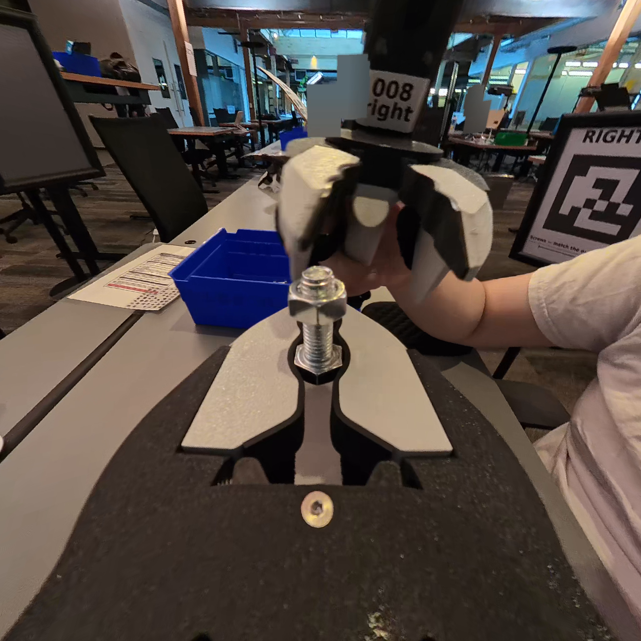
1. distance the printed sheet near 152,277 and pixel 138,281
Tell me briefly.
About 2.7 cm, straight-line.
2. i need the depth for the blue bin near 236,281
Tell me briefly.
It's roughly 39.0 cm from the lens.
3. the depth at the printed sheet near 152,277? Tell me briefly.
Maybe 59.0 cm.
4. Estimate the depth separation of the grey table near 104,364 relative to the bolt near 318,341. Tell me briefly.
30.1 cm.
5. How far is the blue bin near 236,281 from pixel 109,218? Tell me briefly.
They're about 361.6 cm apart.
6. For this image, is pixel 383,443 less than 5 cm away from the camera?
no
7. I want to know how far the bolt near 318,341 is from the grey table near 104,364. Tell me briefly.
They're about 43.7 cm apart.
